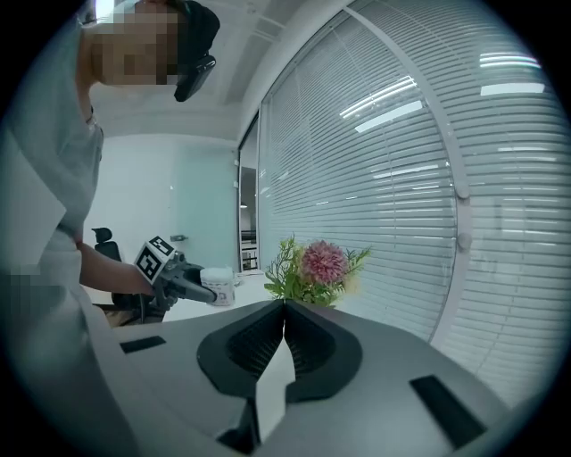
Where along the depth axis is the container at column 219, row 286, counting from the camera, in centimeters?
Around 26 centimeters.

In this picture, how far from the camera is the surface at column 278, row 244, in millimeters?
I'd estimate 830 millimeters.

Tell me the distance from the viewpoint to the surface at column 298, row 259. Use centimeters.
The camera is 22 centimeters from the surface at column 298, row 259.

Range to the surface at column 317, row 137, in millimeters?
It's 535 millimeters away.

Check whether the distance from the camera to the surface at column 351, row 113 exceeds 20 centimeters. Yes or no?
yes

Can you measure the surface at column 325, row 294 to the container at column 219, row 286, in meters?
Approximately 0.21 meters.

